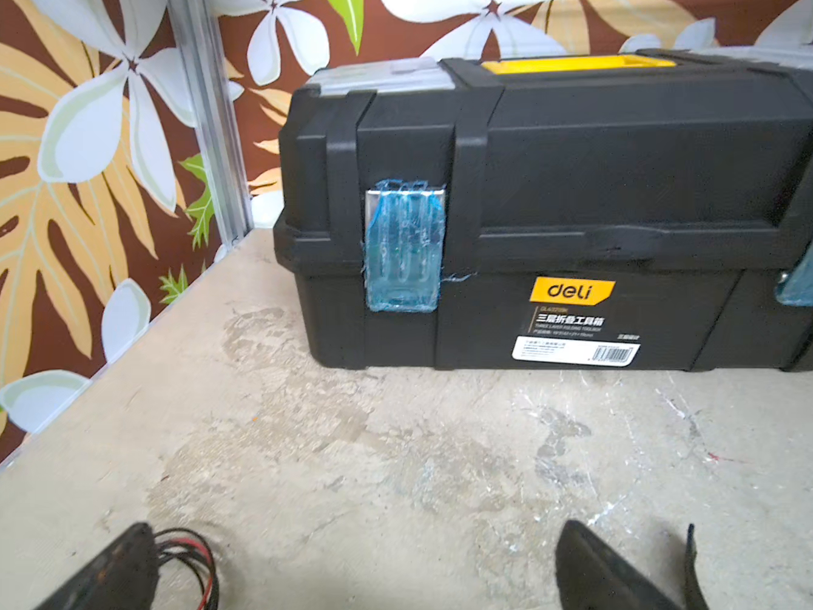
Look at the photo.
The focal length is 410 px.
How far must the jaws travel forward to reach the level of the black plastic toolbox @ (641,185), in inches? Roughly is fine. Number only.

7

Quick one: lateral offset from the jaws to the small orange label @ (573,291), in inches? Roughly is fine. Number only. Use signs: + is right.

5

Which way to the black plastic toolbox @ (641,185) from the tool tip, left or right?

right

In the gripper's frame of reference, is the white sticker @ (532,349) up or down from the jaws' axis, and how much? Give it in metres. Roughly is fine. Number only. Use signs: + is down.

0.07

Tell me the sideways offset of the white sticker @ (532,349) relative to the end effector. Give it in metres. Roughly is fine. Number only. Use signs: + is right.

0.12

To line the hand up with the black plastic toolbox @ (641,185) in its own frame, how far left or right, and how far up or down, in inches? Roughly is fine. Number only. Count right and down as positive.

(6, -2)

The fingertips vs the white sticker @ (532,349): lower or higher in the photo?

lower

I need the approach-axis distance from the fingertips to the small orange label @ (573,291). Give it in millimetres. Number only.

180

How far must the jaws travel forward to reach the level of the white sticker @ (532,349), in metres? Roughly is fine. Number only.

0.19

